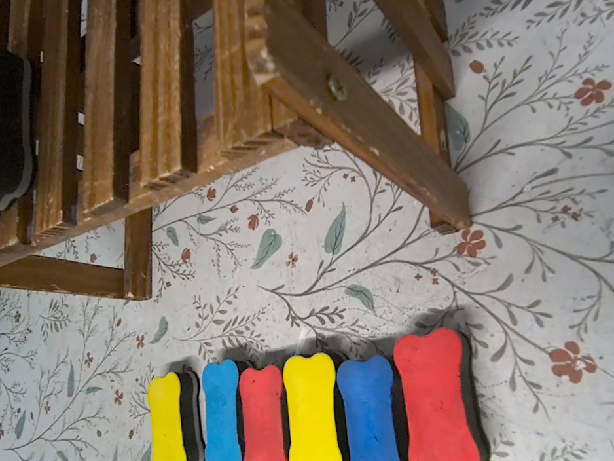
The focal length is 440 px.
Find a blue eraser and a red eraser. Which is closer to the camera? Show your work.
Blue eraser: pixel (365, 380), depth ≈ 25.0 cm
Red eraser: pixel (448, 451), depth ≈ 22.3 cm
Depths: 22.3 < 25.0
Closer to the camera: red eraser
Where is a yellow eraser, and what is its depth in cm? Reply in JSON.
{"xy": [308, 372], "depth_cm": 27.3}
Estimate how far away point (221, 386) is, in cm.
31.3
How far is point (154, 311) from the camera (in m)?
0.395
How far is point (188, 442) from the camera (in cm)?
33.0
